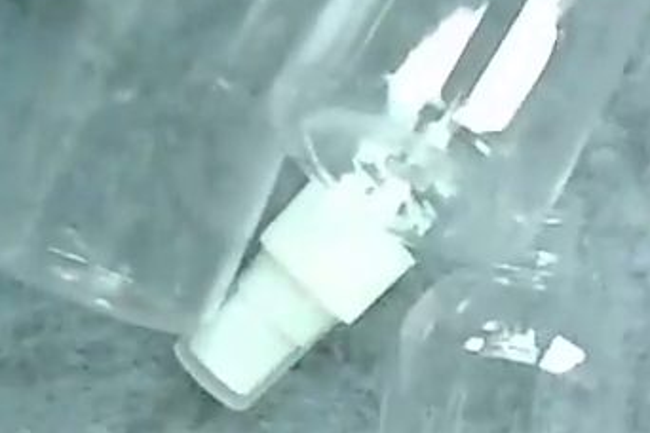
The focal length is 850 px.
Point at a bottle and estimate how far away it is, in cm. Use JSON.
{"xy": [438, 105], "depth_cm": 15.3}
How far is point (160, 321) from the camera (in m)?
0.15
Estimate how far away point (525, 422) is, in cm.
16.5
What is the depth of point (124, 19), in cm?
14.3
